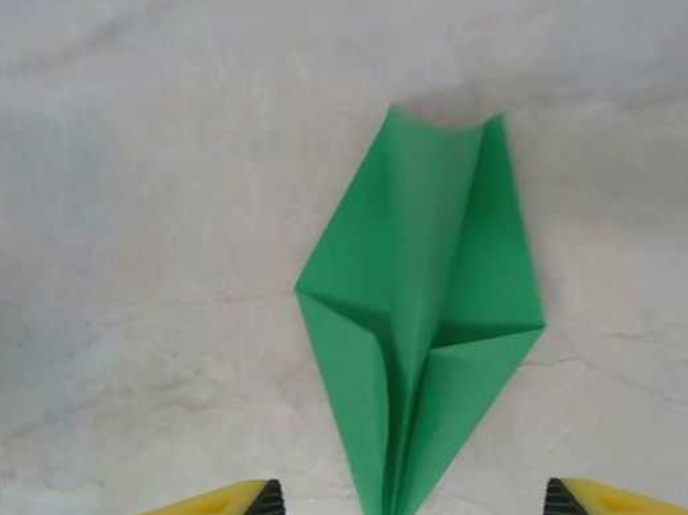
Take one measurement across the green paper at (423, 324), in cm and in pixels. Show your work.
Physical size ~ 16.3 cm
Edges: (382, 123), (452, 460)
Size in pixels = sqrt((452 - 382)**2 + (460 - 123)**2) = 344 px
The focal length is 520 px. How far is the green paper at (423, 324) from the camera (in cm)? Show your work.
Depth = focal length * physical size / size in pixels = 520 * 16.3 / 344 = 24.6 cm
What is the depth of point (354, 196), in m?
0.248
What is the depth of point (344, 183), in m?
0.248
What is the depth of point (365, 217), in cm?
24.7
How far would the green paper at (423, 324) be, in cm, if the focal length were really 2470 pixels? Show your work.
Depth = focal length * physical size / size in pixels = 2470 * 16.3 / 344 = 117.0 cm
